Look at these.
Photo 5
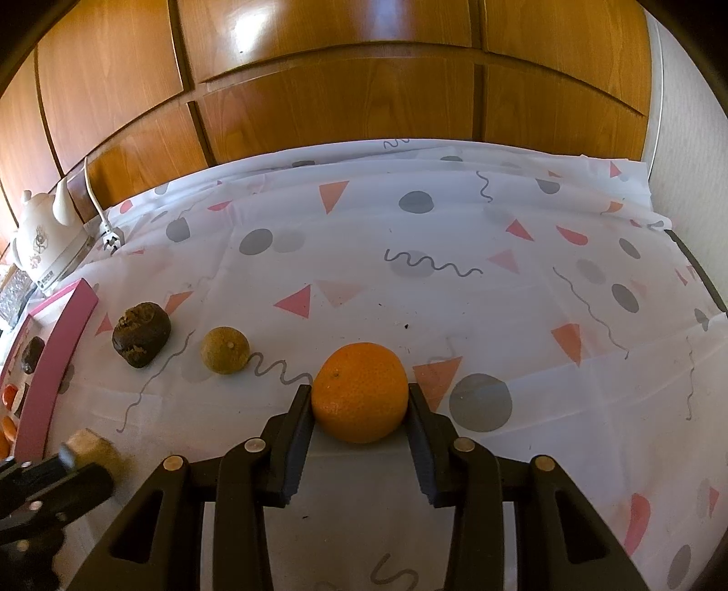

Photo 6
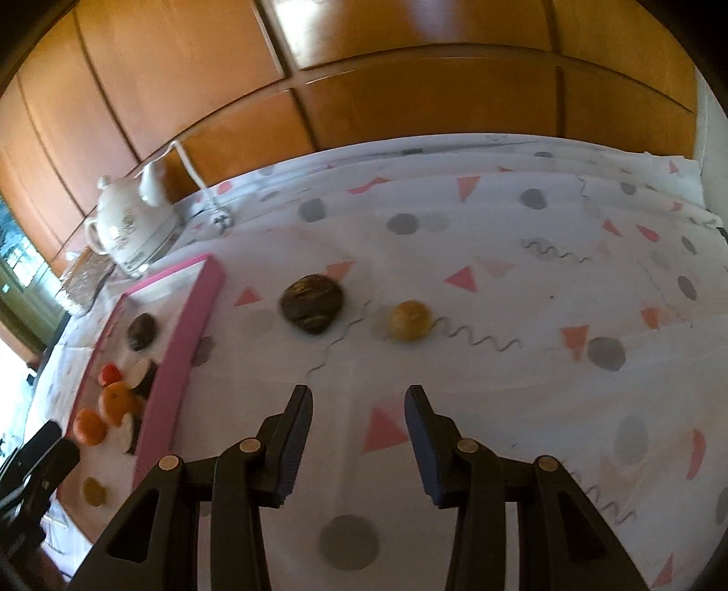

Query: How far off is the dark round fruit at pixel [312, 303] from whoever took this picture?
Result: It's roughly 18.7 cm from the lens.
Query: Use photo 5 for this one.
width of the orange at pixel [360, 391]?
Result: Something like 3.7 cm.
